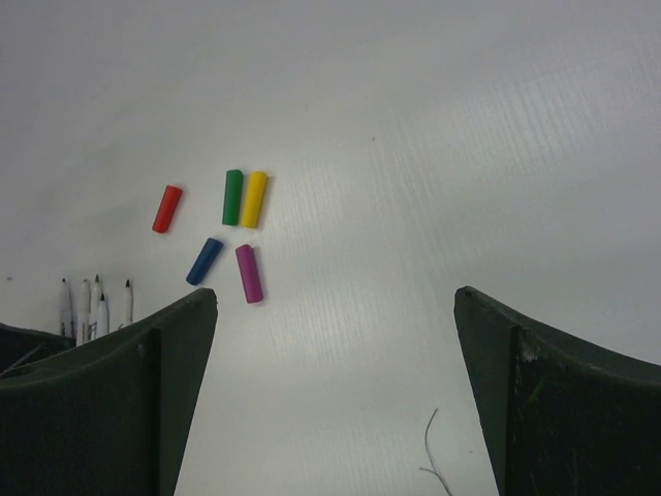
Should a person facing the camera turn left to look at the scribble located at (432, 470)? yes
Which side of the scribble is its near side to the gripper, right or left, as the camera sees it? left
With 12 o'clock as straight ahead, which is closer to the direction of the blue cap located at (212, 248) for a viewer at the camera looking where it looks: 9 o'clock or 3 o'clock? 9 o'clock
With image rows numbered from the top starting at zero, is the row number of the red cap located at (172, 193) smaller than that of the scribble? yes
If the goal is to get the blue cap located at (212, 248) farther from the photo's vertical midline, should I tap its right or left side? right
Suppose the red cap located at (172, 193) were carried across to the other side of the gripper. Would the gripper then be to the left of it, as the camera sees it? yes
